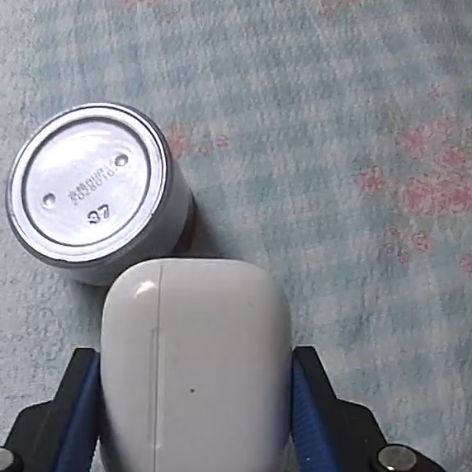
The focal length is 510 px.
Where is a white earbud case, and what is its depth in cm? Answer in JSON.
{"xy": [193, 389], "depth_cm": 9.9}
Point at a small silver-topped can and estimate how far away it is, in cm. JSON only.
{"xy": [95, 195], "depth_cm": 14.3}
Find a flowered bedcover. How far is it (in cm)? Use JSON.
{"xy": [436, 84], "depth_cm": 17.8}
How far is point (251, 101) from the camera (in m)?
0.19
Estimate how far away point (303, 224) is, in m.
0.17
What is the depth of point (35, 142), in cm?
15.1
